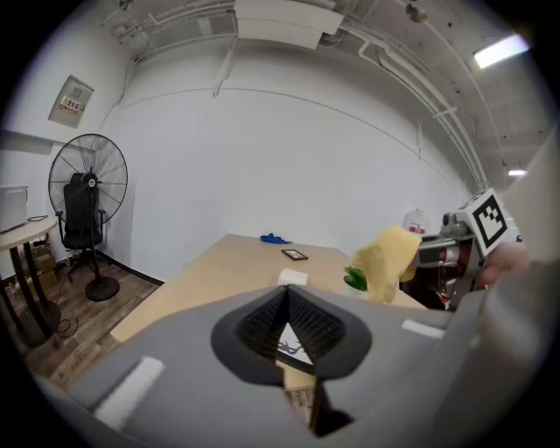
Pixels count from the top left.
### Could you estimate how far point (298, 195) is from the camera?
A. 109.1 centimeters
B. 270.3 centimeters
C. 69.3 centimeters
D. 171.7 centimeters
A

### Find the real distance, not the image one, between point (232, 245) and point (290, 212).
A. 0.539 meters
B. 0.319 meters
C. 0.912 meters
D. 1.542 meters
A

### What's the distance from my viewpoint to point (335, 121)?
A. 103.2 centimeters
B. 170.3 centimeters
A

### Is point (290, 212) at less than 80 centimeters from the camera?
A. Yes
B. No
B

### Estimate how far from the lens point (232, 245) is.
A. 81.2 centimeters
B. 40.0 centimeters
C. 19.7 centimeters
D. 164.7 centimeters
A

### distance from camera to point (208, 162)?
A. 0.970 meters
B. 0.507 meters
A

